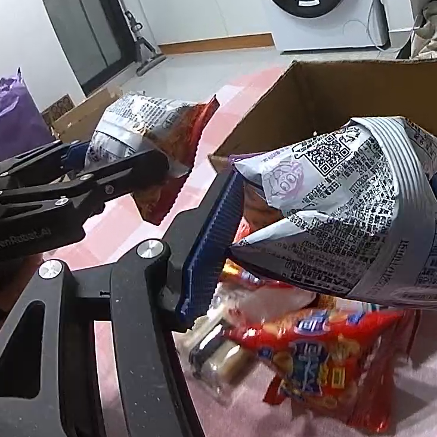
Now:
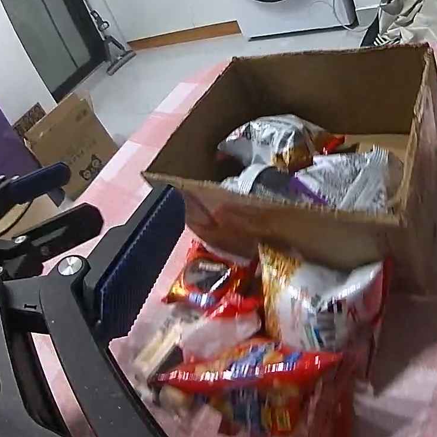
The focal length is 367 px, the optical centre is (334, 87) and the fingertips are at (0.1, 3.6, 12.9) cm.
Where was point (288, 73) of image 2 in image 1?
[345, 78]
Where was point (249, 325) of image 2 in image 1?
[304, 297]
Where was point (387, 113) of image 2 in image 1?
out of view
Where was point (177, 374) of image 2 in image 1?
[245, 331]
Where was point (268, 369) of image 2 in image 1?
[334, 324]
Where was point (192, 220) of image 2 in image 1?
[251, 205]
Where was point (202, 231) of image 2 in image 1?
[257, 216]
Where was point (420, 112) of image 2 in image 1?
out of view
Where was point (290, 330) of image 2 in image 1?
[345, 300]
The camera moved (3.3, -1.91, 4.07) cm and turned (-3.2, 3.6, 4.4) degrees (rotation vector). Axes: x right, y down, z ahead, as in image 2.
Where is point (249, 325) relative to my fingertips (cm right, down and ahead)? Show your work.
In image 1: (304, 297)
Lens distortion: too large to triangulate
Depth ≈ 21.0 cm
Right of the camera ≈ -5.9 cm
Down from the camera ≈ 16.5 cm
From the fingertips = (right, down, depth) - fingertips = (-5.9, 16.5, 21.0) - (0.1, 3.6, 12.9) = (-6.0, 12.9, 8.1) cm
Is that point where the fingertips would close? no
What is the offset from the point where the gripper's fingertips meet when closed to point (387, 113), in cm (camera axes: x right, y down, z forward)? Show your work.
In image 1: out of view, so can't triangulate
Depth ≈ 37.3 cm
Right of the camera = (x - centre x) * depth / focal length = (387 - 334) * 37.3 / 367 = 5.4 cm
Down from the camera = (y - centre y) * depth / focal length = (113 - 87) * 37.3 / 367 = 2.6 cm
From the fingertips = (right, down, depth) - fingertips = (5.4, 2.6, 37.3) - (0.1, 3.6, 12.9) = (5.3, -1.0, 24.4) cm
Is that point where the fingertips would close? no
